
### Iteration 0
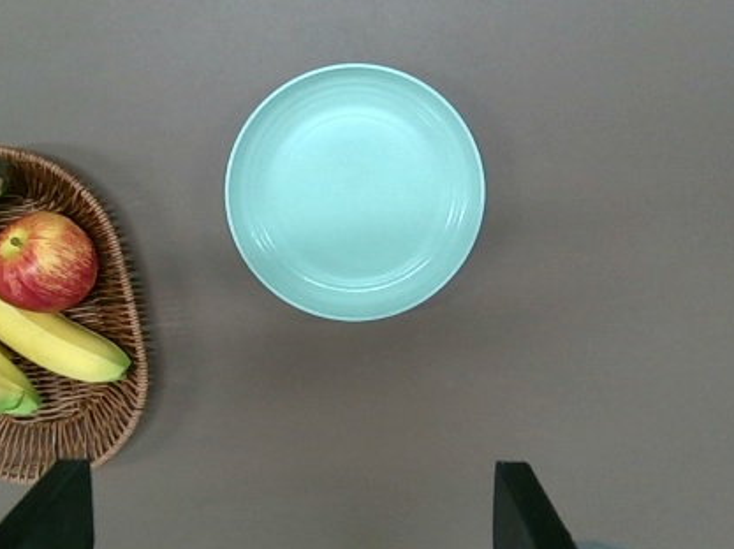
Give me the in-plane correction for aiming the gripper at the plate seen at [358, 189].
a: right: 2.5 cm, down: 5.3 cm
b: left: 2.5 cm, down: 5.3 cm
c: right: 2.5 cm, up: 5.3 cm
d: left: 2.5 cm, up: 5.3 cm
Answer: c: right: 2.5 cm, up: 5.3 cm

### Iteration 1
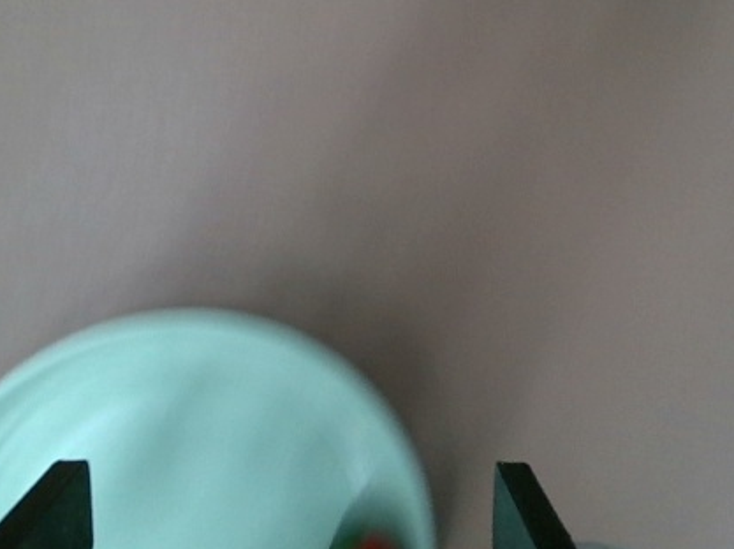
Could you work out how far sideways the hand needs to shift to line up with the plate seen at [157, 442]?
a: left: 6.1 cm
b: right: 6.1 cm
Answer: a: left: 6.1 cm
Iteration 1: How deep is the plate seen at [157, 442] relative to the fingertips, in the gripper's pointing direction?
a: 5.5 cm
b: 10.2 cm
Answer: b: 10.2 cm
